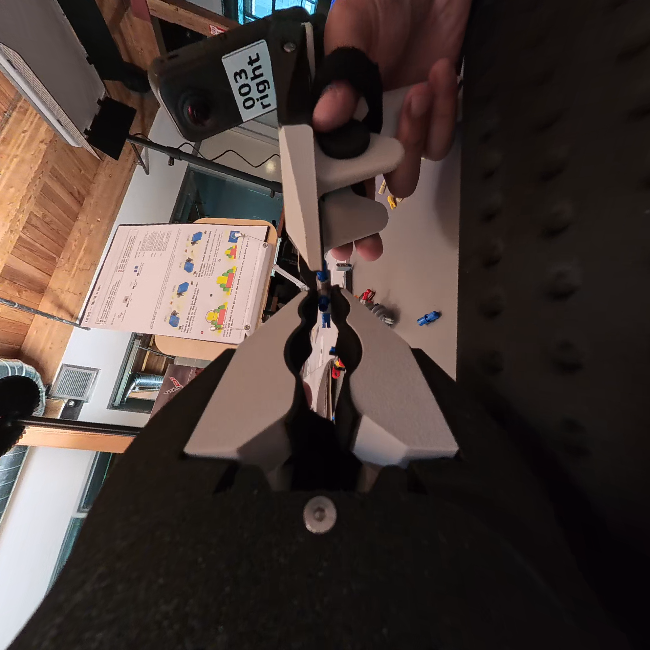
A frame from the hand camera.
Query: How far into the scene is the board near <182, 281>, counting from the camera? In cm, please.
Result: I'd estimate 63.3 cm.
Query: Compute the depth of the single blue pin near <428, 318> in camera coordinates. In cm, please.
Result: The single blue pin near <428, 318> sits about 16.9 cm away.
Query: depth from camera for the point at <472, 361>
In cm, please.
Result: About 10.9 cm.
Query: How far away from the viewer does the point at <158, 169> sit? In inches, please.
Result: It's roughly 159.9 in from the lens.
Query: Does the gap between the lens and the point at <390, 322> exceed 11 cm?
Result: Yes
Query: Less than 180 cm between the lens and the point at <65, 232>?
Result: No
